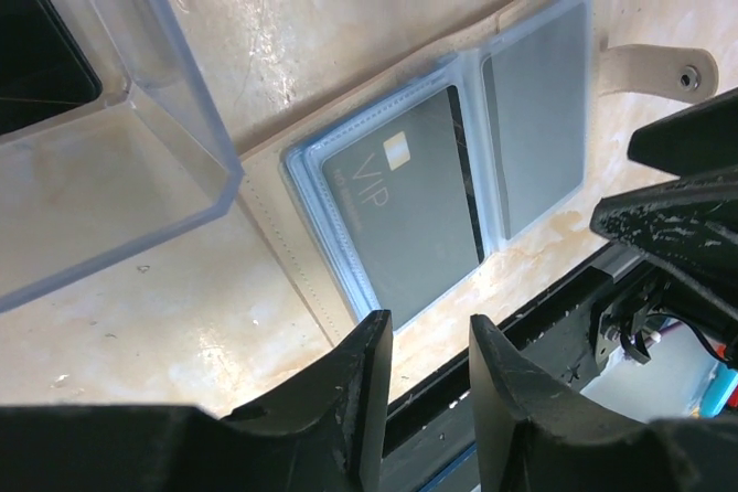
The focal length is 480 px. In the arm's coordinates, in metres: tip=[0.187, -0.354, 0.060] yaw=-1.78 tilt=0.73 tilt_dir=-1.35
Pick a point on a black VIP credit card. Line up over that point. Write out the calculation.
Black VIP credit card: at (397, 175)
Spot straight below the gripper: (350, 263)
Offset right in the picture: about 0.021 m
Offset up in the picture: about 0.030 m
Picture right, in the arm's axes = (cos(yaw), sin(yaw)) = (cos(-1.78), sin(-1.78)) = (-0.208, -0.978)
Picture up, in the arm's axes = (-sin(yaw), cos(yaw)) = (0.978, -0.208)
Move = offset right * picture right + offset up * picture up = 0.021 * (-0.208, -0.978) + 0.030 * (0.978, -0.208) = (0.025, -0.027) m
New position = tip + move = (0.187, -0.354) + (0.025, -0.027) = (0.212, -0.381) m
Length of the move = sqrt(0.025^2 + (-0.027)^2) = 0.037 m
Lined up already (within 0.02 m)? 0.037 >= 0.02, so no
